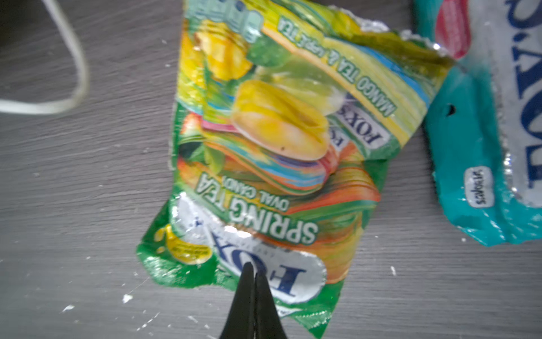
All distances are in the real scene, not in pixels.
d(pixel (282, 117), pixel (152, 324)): 20 cm
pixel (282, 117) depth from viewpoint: 9 cm
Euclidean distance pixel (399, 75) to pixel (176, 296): 21 cm
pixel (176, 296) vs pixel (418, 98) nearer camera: Pixel (418, 98)
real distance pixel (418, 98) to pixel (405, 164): 4 cm
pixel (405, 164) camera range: 11 cm
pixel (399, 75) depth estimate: 8 cm
